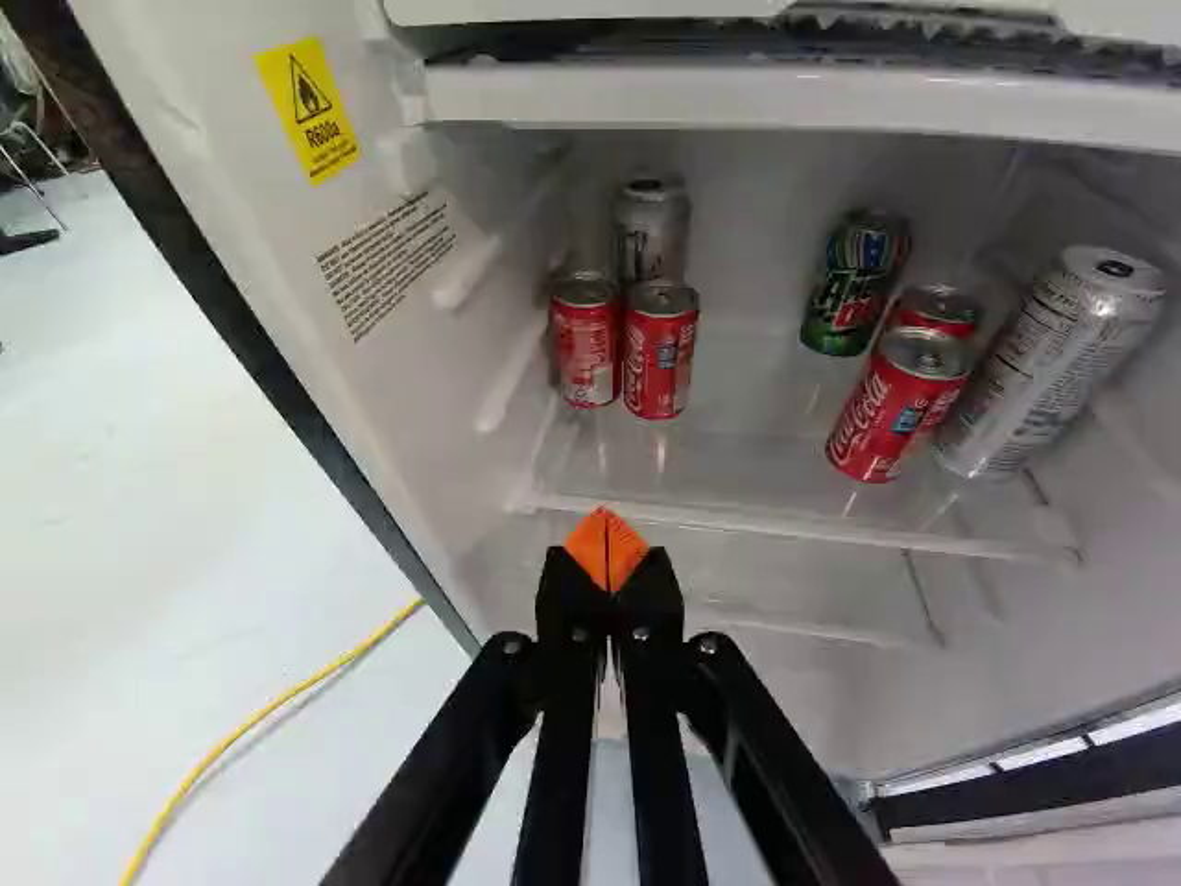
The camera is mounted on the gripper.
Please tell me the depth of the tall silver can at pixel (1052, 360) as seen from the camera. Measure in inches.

10.1 in.

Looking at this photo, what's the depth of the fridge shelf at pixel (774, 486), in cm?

53.0 cm.

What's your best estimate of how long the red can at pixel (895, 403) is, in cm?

10.8 cm.

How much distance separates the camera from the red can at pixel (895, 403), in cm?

27.8 cm.

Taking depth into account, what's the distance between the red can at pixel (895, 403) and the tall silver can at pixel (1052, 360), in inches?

3.5 in.

